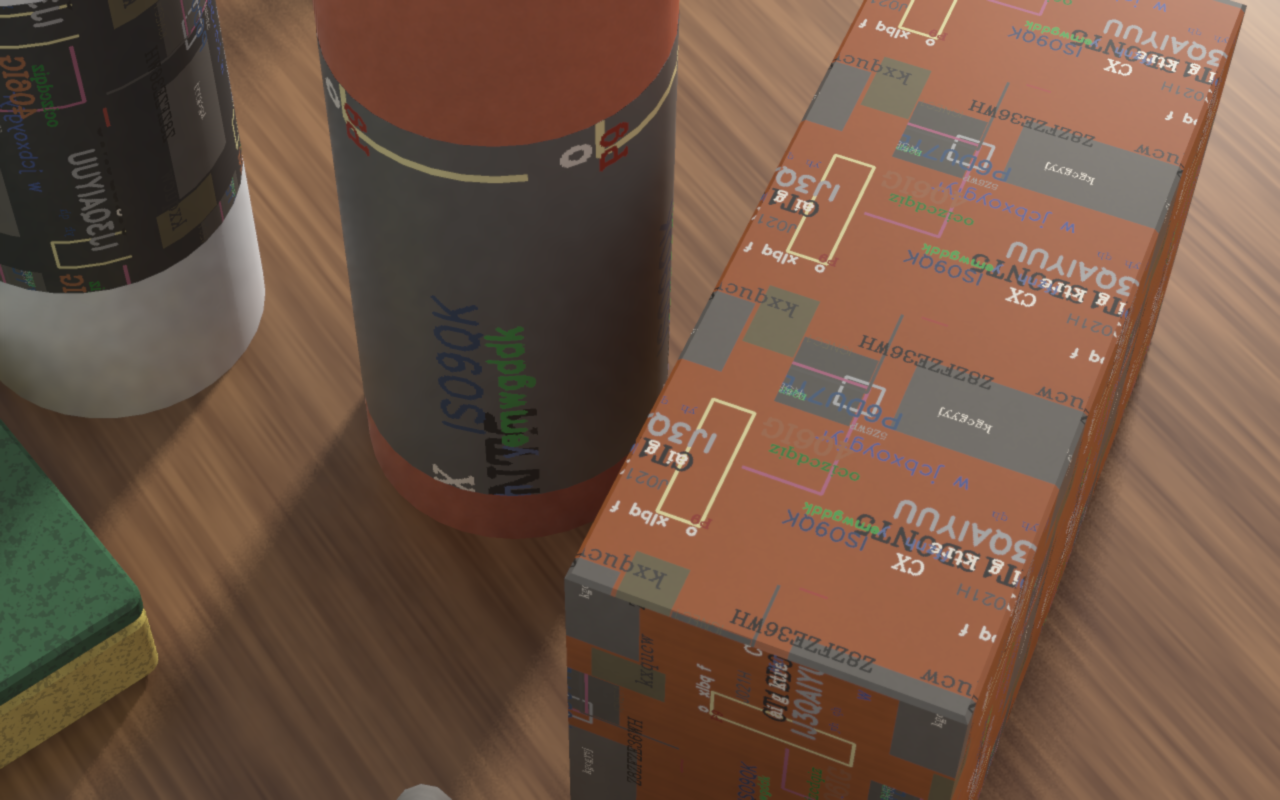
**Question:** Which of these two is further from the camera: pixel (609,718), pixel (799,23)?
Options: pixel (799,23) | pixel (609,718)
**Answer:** pixel (799,23)

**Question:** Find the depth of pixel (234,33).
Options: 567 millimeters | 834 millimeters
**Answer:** 567 millimeters

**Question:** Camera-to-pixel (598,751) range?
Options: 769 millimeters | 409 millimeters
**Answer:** 409 millimeters

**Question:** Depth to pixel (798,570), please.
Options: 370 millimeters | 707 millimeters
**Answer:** 370 millimeters

